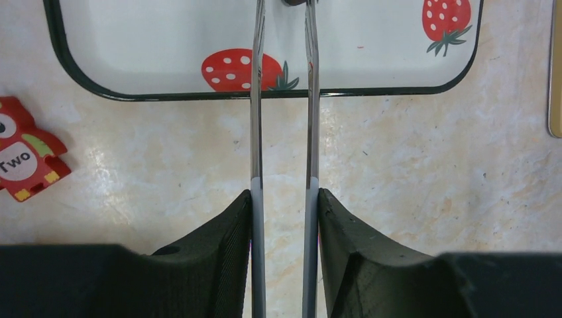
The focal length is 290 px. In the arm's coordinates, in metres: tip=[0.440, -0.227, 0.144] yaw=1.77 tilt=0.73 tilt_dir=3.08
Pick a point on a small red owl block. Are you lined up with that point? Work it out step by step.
Small red owl block: pixel (34, 168)
Where the gripper would land if lowered vertically: (256, 157)
Offset right in the picture ≈ -0.170 m
Offset up in the picture ≈ 0.001 m
Picture right, in the arm's axes = (cos(yaw), sin(yaw)) = (cos(1.77), sin(1.77)) = (-0.198, 0.980)
Picture up, in the arm's axes = (-sin(yaw), cos(yaw)) = (-0.980, -0.198)
Move = offset right * picture right + offset up * picture up = -0.170 * (-0.198, 0.980) + 0.001 * (-0.980, -0.198) = (0.033, -0.167) m
Target = tip + move = (0.440, -0.227) + (0.033, -0.167) = (0.473, -0.394) m
Distance to move = sqrt(0.033^2 + (-0.167)^2) = 0.170 m
Lined up (within 0.02 m)? 0.170 >= 0.02, so no
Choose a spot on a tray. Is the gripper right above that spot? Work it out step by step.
Tray: pixel (145, 50)
Where the gripper would land if lowered vertically: (256, 157)
Offset right in the picture ≈ -0.088 m
Offset up in the picture ≈ 0.090 m
Picture right, in the arm's axes = (cos(yaw), sin(yaw)) = (cos(1.77), sin(1.77)) = (-0.198, 0.980)
Picture up, in the arm's axes = (-sin(yaw), cos(yaw)) = (-0.980, -0.198)
Move = offset right * picture right + offset up * picture up = -0.088 * (-0.198, 0.980) + 0.090 * (-0.980, -0.198) = (-0.071, -0.104) m
Target = tip + move = (0.440, -0.227) + (-0.071, -0.104) = (0.369, -0.331) m
Distance to move = sqrt((-0.071)^2 + (-0.104)^2) = 0.126 m
Lined up (within 0.02 m)? 0.126 >= 0.02, so no
